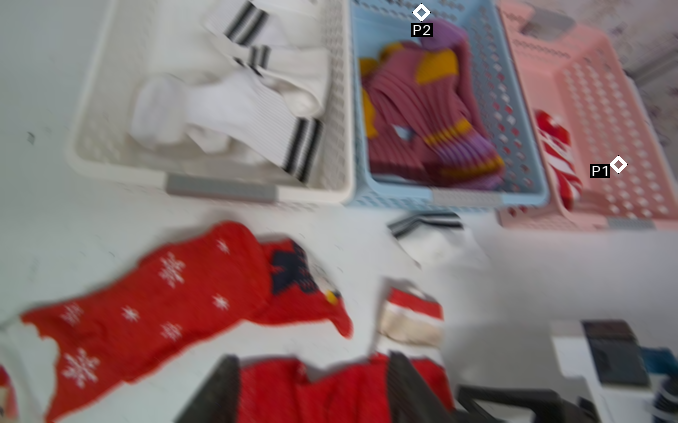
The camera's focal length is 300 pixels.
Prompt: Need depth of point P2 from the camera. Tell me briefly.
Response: It's roughly 17.0 inches from the lens.

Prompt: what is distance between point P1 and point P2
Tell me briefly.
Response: Looks like 13.7 inches.

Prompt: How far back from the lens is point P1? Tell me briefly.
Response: I'd say 18.3 inches.

